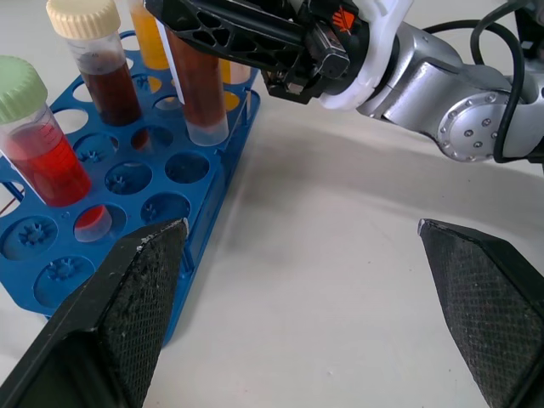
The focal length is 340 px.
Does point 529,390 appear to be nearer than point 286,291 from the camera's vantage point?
Yes

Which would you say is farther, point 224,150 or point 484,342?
point 224,150

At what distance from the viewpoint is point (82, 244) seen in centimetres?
18.5

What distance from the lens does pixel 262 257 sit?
0.758 feet

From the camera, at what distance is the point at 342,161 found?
28.9 centimetres

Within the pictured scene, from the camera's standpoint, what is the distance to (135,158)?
0.22 meters

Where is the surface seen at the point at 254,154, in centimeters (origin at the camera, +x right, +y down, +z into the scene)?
(-1.5, -4.4, 28.7)

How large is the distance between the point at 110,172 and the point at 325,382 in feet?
0.60

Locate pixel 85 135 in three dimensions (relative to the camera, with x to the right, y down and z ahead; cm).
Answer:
(-12.7, -4.8, 22.5)

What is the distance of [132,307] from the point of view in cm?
6.5

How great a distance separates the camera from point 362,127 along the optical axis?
316mm

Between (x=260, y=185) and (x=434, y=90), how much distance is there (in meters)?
0.14

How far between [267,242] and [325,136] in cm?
12.3

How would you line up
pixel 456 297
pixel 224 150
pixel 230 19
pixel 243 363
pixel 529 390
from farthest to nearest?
pixel 224 150 > pixel 243 363 > pixel 230 19 > pixel 456 297 > pixel 529 390

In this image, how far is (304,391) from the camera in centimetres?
18.5

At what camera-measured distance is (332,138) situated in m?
0.30

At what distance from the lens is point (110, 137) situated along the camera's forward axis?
230mm

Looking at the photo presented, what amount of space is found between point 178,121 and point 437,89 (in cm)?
17.3

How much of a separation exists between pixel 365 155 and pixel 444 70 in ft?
0.34

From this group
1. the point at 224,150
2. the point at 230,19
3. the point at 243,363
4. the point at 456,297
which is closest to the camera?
the point at 456,297

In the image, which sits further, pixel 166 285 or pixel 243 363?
pixel 243 363

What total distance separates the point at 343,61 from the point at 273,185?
0.430 feet

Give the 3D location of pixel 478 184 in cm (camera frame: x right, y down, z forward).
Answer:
(17.4, -1.8, 28.2)
